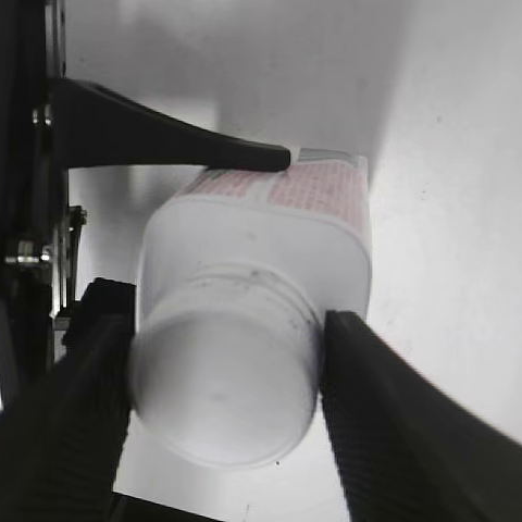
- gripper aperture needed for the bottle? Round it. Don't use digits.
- two inches
